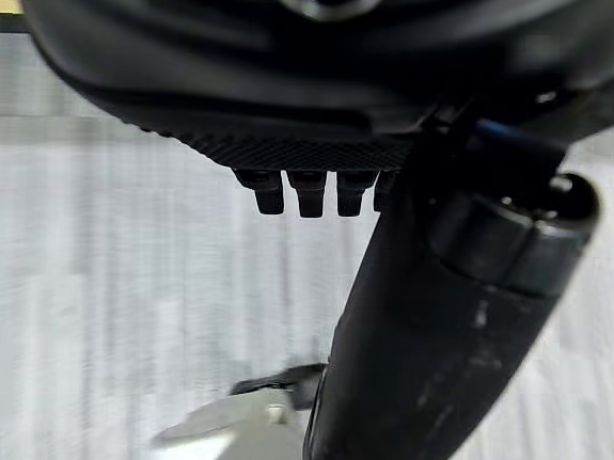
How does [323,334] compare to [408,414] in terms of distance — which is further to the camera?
[323,334]

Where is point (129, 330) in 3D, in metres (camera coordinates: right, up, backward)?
(-0.293, -0.169, -0.558)

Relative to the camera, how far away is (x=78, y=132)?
2.024 feet

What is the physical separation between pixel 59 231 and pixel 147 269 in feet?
0.505

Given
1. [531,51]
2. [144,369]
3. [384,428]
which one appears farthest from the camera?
[144,369]

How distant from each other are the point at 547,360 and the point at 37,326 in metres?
0.935

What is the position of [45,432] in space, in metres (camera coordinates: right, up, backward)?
(-0.407, -0.317, -0.517)

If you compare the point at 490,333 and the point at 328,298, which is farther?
the point at 328,298

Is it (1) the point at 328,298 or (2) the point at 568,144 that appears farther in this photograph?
(1) the point at 328,298

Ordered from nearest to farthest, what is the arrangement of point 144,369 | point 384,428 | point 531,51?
point 531,51 < point 384,428 < point 144,369

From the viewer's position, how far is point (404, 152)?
71 mm

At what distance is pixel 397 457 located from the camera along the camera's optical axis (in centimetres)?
6.7

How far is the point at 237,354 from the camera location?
0.561 metres

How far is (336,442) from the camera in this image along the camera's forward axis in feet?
0.241

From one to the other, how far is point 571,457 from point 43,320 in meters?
1.003

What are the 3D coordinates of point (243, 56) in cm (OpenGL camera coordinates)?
(-0.9, 2.5, -5.1)

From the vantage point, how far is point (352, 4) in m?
0.044

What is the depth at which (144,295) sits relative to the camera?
571 millimetres

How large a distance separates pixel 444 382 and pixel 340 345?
23mm

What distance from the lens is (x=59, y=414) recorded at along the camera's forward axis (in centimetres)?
52.4

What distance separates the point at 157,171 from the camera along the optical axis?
2.021 feet

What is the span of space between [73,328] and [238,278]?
26.9cm
